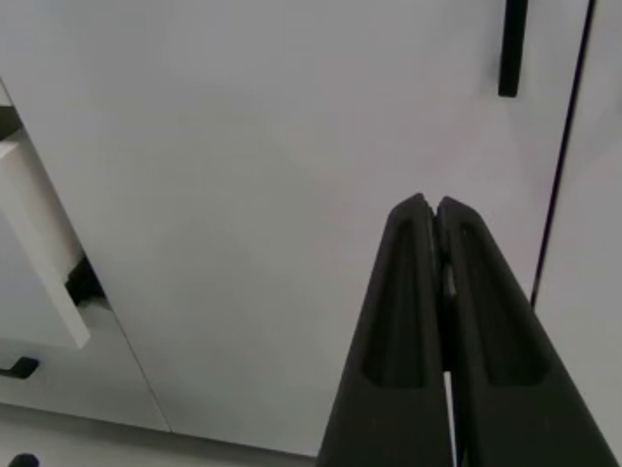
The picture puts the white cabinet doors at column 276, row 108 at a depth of thirty-five centimetres.
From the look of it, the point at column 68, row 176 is forty-five centimetres from the camera.
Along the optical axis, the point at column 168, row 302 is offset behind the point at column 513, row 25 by twenty-seven centimetres.
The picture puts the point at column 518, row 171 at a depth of thirty-three centimetres.
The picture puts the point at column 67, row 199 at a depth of forty-seven centimetres.
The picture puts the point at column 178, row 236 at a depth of forty-six centimetres.
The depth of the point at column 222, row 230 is forty-four centimetres.
